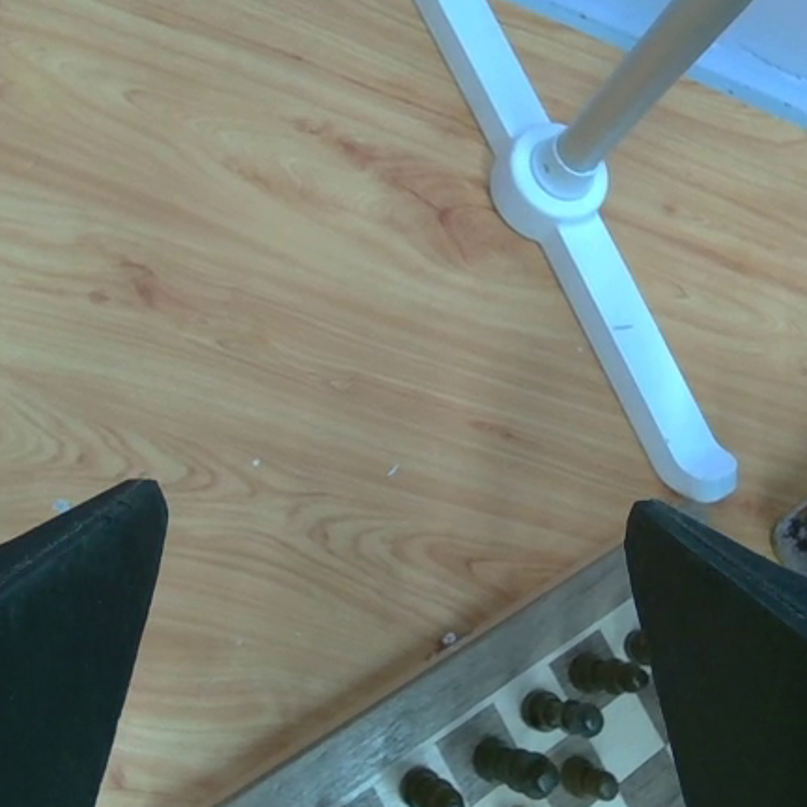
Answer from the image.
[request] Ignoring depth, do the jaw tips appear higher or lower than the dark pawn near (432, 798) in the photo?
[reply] Higher.
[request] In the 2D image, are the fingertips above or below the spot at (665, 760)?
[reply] Above.
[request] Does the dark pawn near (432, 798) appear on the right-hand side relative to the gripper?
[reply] Yes.
